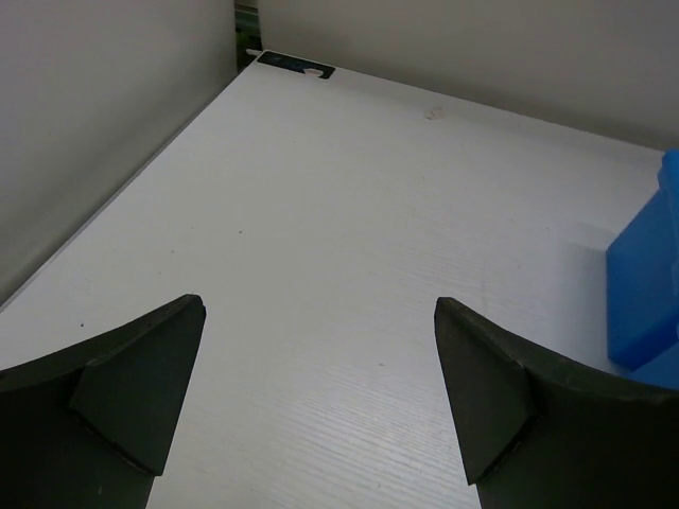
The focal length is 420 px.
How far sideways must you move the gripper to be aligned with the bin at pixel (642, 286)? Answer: Right 24.9 centimeters.
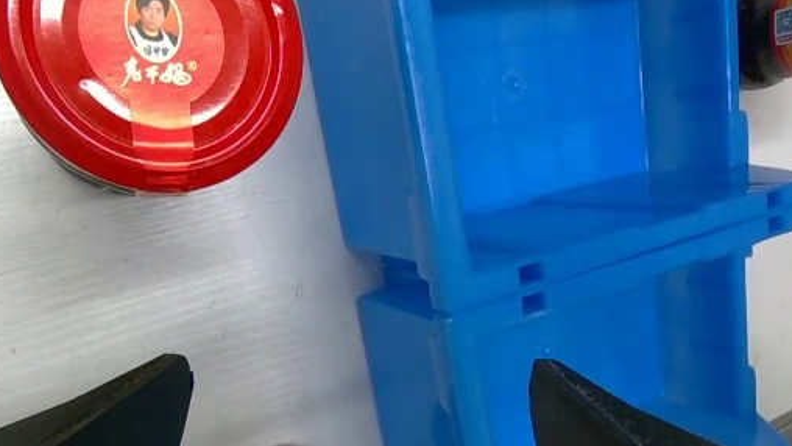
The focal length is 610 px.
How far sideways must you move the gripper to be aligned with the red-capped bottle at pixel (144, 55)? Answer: Left 4.5 centimeters.
